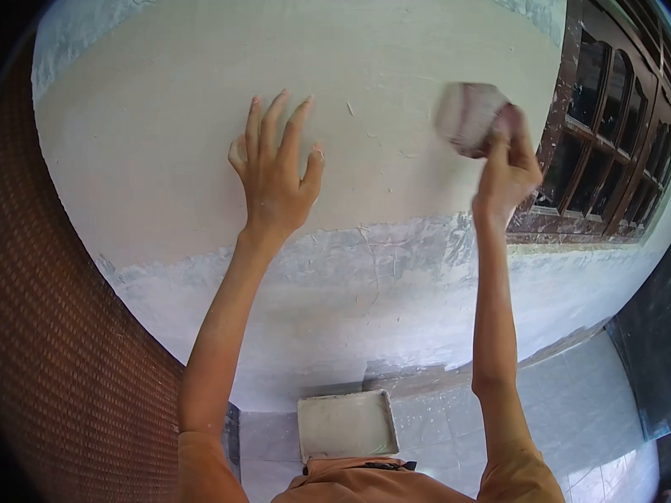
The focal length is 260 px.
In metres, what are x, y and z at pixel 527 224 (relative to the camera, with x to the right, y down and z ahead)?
(0.425, -0.064, 0.456)

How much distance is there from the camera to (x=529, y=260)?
0.489m

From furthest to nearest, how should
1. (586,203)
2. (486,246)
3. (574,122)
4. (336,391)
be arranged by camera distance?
1. (336,391)
2. (586,203)
3. (574,122)
4. (486,246)

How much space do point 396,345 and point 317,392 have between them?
1.688ft

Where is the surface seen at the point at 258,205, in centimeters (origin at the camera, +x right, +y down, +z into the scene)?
(-8.2, -4.9, 26.2)

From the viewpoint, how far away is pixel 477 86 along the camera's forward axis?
220 millimetres

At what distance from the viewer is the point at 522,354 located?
1052 millimetres

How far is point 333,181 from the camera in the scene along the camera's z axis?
1.149ft

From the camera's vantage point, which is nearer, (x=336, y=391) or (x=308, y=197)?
(x=308, y=197)

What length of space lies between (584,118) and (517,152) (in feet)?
1.172

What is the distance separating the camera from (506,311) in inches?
10.24

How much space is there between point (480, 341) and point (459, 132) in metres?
0.274

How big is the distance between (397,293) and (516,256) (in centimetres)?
29.1

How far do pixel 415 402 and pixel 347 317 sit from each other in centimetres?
108.2

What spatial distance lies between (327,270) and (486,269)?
0.919 ft

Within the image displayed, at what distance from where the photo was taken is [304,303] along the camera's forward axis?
54.1cm

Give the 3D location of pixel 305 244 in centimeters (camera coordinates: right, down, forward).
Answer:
(-5.0, -1.2, 42.6)

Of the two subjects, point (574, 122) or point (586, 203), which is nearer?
point (574, 122)

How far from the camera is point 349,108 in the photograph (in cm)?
27.8

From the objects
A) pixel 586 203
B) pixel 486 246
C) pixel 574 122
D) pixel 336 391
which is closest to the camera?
pixel 486 246

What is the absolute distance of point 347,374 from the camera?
868 millimetres

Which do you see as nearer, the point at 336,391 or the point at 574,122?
the point at 574,122

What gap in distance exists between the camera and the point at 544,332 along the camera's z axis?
885 mm
